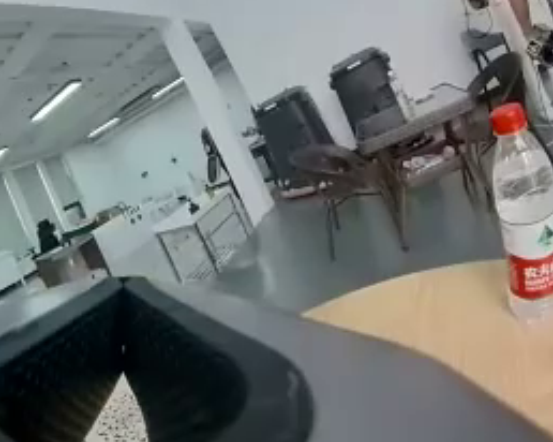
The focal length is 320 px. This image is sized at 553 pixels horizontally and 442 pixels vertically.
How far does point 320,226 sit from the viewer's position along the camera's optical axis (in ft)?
8.967

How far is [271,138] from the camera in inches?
131.88

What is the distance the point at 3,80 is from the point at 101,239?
8.987 ft

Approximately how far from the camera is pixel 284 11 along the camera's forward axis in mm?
3154

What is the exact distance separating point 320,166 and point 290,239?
2.763 feet

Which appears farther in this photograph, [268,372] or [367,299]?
[367,299]

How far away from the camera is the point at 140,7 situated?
93.57 inches

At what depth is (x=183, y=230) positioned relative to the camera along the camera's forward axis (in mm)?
2625

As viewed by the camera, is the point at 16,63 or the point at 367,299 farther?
the point at 16,63

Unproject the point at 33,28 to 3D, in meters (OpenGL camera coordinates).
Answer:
(-1.835, 1.496, -1.753)

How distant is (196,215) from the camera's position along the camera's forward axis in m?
2.571

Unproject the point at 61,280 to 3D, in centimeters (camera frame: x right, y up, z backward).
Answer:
(-263.0, -92.3, -365.0)

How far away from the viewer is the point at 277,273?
2.337m

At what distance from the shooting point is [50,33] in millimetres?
1917

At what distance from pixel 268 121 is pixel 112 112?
10.497 feet

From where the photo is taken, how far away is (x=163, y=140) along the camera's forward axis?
5.094 m

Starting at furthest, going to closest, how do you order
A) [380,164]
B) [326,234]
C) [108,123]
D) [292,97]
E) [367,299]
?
[108,123]
[292,97]
[326,234]
[380,164]
[367,299]

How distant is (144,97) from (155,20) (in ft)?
8.131

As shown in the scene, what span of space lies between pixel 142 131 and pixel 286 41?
3.052m

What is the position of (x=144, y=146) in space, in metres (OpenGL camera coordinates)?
(-2.169, 1.209, -5.138)

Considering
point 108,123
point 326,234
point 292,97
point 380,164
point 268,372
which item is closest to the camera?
point 268,372

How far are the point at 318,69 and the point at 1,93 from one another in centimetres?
345.4

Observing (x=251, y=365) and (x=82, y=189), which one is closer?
(x=251, y=365)
